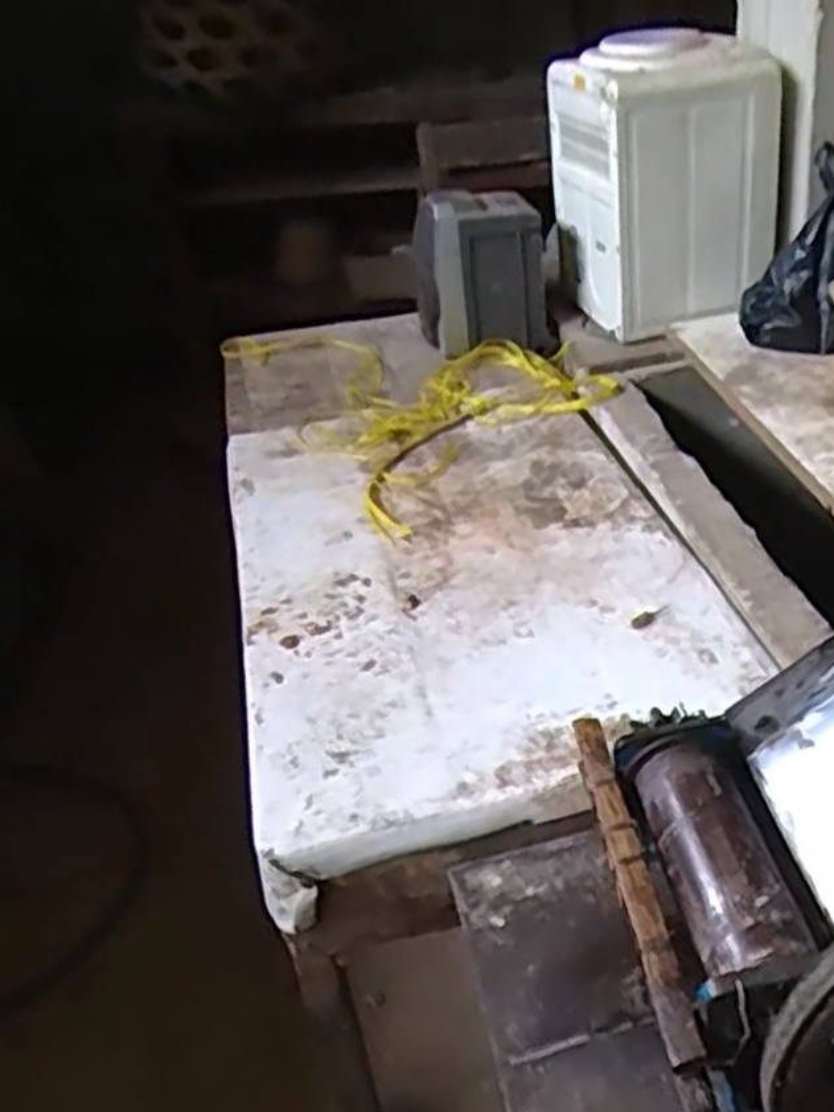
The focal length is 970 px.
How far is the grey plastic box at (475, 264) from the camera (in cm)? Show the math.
Endpoints: (454, 190), (454, 357)
True size ≈ 30.1 cm
Size in pixels = 357 - 190 = 167 px
Distance from the camera = focal length × true size / size in pixels = 970 × 30.1 / 167 = 174.8 cm
